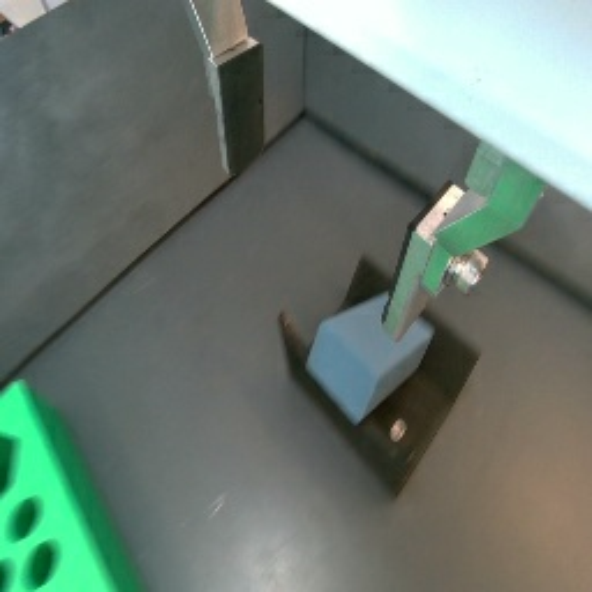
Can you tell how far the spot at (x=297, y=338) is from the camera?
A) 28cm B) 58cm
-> A
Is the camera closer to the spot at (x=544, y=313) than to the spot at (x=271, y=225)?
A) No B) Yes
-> B
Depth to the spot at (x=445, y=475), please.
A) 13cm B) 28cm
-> B
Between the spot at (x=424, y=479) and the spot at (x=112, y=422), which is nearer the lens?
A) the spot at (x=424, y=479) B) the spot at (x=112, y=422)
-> A
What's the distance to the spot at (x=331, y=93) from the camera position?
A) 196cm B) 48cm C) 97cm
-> B
